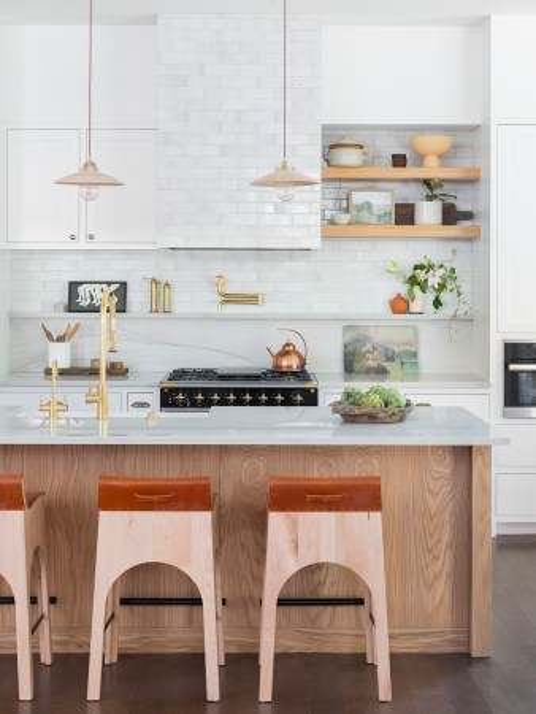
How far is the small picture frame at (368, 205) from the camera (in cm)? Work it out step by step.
Edges: (348, 207), (394, 207)
Physical size ≈ 29.5 cm
Size in the image = 394 - 348 = 46 px
Focal length ≈ 1160 px
Depth = focal length · physical size / size in the image = 1160 · 29.5 / 46 = 743.9 cm
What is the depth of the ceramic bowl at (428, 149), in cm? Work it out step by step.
Edges: (409, 142), (453, 142)
Physical size ≈ 27.1 cm
Size in the image = 453 - 409 = 44 px
Depth = focal length · physical size / size in the image = 1160 · 27.1 / 44 = 714.5 cm
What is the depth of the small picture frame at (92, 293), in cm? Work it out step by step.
Edges: (67, 297), (126, 297)
Physical size ≈ 38.2 cm
Size in the image = 126 - 67 = 59 px
Depth = focal length · physical size / size in the image = 1160 · 38.2 / 59 = 751.1 cm
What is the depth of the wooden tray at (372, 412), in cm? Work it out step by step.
Edges: (330, 408), (412, 410)
Physical size ≈ 33.3 cm
Size in the image = √((412 - 330)² + (410 - 408)²) = 82 px
Depth = focal length · physical size / size in the image = 1160 · 33.3 / 82 = 471.1 cm
